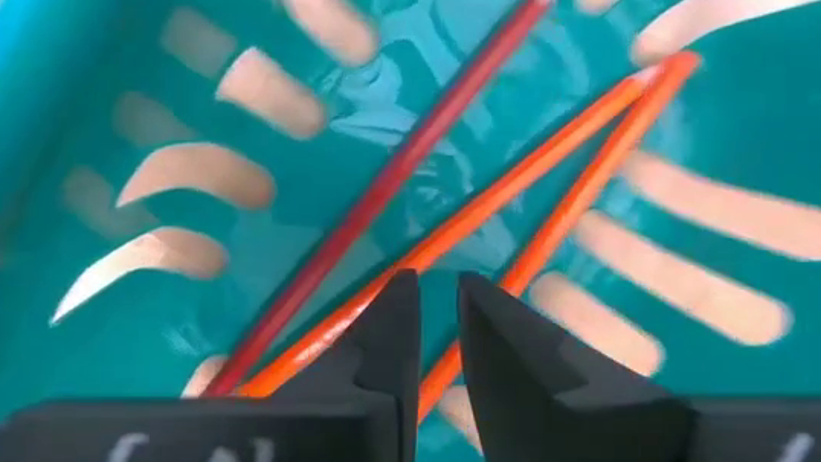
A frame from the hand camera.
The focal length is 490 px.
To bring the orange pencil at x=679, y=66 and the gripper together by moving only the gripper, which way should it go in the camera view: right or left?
right
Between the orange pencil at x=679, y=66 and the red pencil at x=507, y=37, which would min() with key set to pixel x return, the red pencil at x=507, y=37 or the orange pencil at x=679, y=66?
the red pencil
